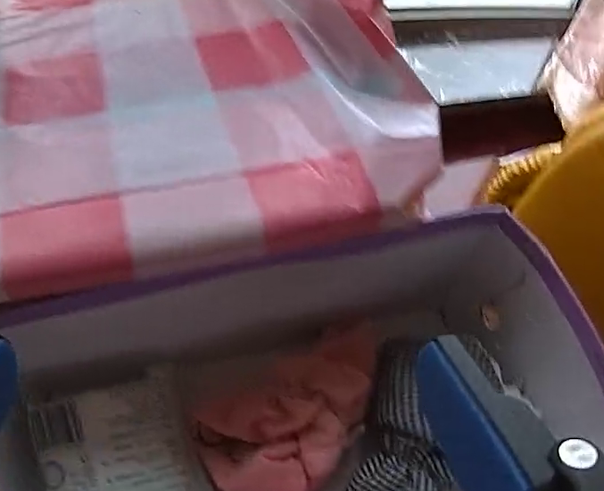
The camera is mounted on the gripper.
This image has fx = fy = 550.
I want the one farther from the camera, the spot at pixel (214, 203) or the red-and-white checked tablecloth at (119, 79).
the red-and-white checked tablecloth at (119, 79)

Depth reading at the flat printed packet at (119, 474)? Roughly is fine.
26 cm

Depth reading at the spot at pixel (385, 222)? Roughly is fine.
26 cm

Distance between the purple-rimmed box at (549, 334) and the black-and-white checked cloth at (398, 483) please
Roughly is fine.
12 cm

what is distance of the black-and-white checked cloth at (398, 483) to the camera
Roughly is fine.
28 cm

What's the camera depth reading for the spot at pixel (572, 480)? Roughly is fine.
8 cm

